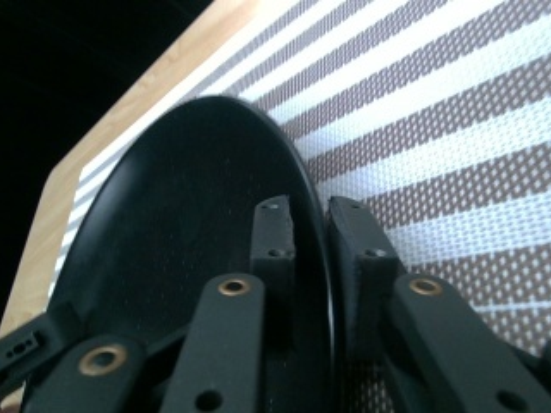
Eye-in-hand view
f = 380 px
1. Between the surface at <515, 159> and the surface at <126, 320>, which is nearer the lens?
surface at <515, 159>
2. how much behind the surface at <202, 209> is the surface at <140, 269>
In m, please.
0.030
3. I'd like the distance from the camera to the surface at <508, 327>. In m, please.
0.078
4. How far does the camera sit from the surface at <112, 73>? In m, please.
1.218
